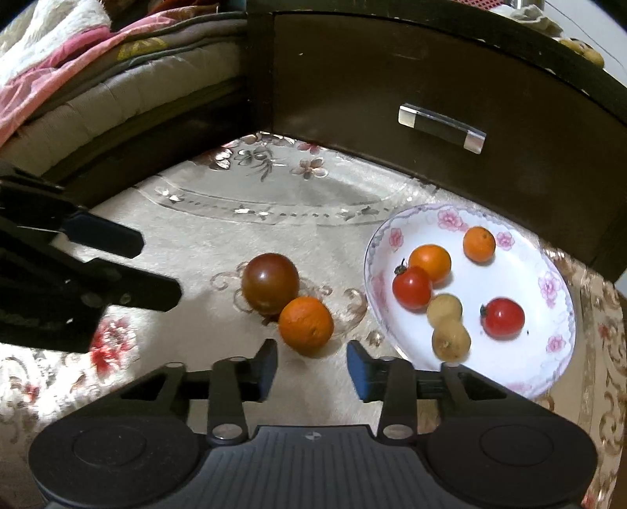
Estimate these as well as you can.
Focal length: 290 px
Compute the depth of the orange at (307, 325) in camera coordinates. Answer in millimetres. 168 millimetres
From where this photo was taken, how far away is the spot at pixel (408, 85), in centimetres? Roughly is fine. 24 centimetres
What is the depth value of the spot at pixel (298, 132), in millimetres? 352 millimetres
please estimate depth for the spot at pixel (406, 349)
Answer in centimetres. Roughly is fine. 16 centimetres
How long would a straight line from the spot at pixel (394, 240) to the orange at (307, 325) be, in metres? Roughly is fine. 0.11 metres
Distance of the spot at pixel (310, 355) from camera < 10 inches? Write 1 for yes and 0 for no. 1
